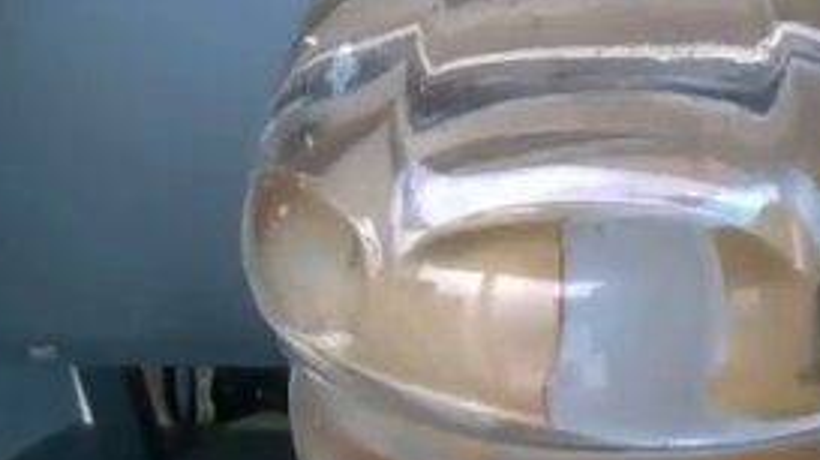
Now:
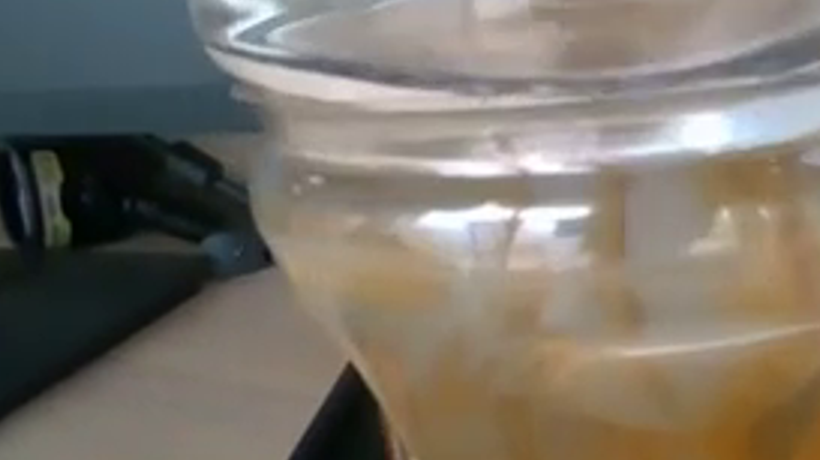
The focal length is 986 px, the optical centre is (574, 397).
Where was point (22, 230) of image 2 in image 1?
[178, 411]
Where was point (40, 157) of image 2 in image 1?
[201, 367]
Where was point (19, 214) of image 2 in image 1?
[177, 400]
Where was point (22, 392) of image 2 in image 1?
out of view
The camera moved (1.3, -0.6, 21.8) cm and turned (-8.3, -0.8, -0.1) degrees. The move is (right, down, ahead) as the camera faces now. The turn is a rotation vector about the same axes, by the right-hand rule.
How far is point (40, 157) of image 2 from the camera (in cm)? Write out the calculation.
Match in image 1: (201, 367)
Lens distortion: small
Without the rotation = (201, 367) rotated by (8.3, 0.8, 0.1) degrees = (211, 222)
Disparity in x = 211 − 40 = 171 px
Pixels from centre = 211 − 574 = -363 px
Depth = (focal length × move right − pixels from centre × move ahead) ÷ disparity = (986 × 1.3 − (-363) × 21.8) ÷ 171 = (1281.8 − (-7913.4)) ÷ 171 = 9195.2 ÷ 171 = 53.8 cm
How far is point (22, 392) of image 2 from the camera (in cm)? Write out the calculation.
Match in image 1: out of view, so can't triangulate
Estimated depth ≈ 39.0 cm
